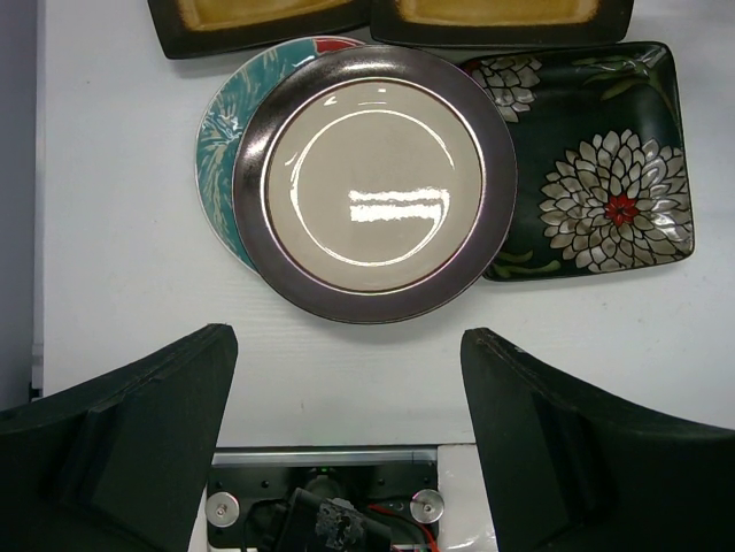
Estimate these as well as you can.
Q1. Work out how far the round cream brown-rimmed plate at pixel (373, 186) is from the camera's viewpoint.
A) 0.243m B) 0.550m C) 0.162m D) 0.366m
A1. D) 0.366m

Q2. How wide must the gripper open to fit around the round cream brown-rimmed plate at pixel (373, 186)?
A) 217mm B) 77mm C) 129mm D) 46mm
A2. A) 217mm

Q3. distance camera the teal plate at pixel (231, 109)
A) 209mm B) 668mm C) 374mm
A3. C) 374mm

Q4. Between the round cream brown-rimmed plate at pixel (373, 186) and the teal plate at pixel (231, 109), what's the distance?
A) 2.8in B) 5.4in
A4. B) 5.4in

